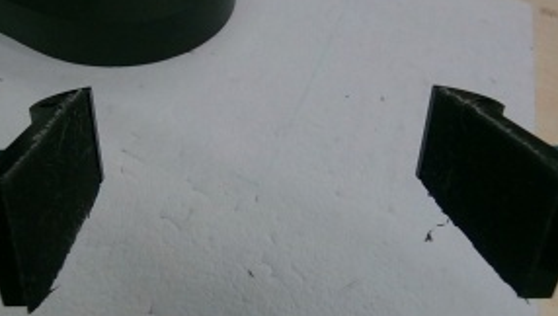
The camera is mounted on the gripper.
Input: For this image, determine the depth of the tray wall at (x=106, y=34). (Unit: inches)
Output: 8.0
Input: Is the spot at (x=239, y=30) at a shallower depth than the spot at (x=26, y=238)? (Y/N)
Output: N.
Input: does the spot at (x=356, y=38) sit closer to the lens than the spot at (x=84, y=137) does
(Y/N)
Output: N.
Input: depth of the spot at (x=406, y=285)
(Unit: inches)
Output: 7.0
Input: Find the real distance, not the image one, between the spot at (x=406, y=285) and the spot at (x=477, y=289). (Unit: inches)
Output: 1.1
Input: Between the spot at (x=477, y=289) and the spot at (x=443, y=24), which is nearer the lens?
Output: spot at (x=477, y=289)
